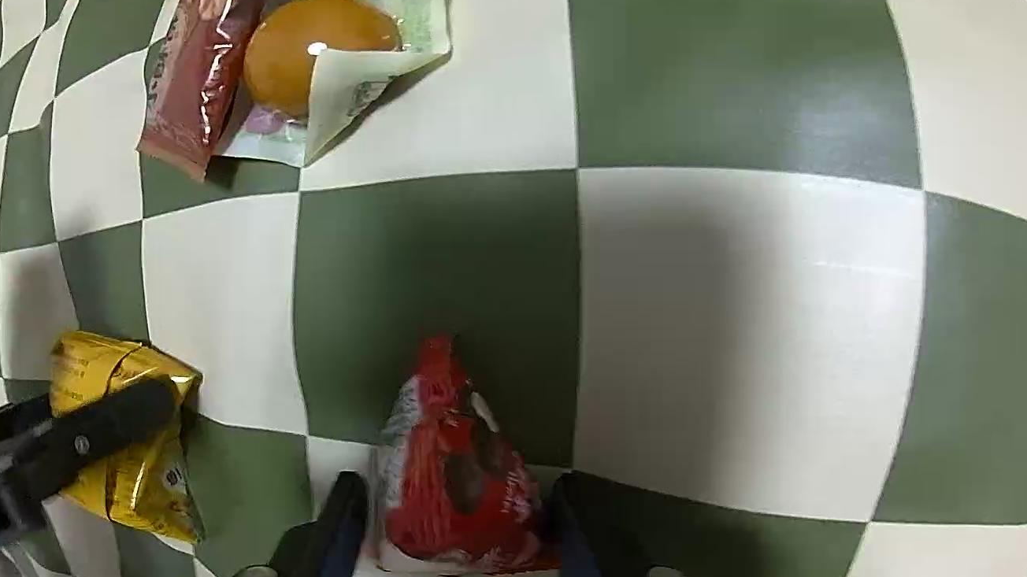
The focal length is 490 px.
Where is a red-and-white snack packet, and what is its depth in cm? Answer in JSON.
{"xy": [454, 495], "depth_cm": 9.2}
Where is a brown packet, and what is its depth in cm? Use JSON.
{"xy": [218, 12], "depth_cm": 10.1}
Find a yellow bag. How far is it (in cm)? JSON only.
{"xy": [139, 488], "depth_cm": 13.6}
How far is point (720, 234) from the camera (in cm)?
8.9
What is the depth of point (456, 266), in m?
0.115
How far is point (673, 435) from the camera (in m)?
0.100
